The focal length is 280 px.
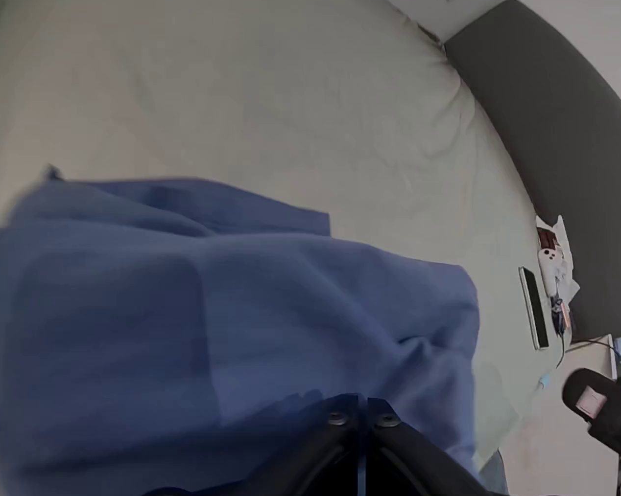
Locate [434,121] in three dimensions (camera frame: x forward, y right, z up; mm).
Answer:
(405, 195, 218)

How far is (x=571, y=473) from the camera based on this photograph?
43.0 cm

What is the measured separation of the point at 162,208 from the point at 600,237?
98.3 centimetres

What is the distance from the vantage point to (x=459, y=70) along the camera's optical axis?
0.997 meters

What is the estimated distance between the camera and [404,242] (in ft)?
0.737

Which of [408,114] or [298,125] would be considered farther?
[408,114]

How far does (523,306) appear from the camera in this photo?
0.358m

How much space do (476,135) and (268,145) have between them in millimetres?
605

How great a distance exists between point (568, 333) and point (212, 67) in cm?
89.4

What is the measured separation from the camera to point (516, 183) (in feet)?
2.199

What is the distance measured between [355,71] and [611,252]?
845mm

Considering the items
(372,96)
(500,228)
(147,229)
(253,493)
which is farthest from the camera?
(500,228)

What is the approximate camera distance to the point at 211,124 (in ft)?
0.545

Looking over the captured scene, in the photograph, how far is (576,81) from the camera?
1.801 feet

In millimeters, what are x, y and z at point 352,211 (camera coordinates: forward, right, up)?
(204, 30, 27)

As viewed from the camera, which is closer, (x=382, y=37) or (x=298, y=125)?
(x=298, y=125)

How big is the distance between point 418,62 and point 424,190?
0.486m

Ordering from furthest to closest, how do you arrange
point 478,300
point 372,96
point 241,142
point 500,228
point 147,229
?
1. point 500,228
2. point 372,96
3. point 478,300
4. point 241,142
5. point 147,229

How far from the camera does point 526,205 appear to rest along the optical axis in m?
0.646

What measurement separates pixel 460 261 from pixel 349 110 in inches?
7.89

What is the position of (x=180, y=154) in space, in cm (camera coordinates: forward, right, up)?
(14.7, -7.6, 5.3)

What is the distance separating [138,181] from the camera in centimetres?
12.7

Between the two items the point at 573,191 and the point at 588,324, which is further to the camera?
the point at 573,191
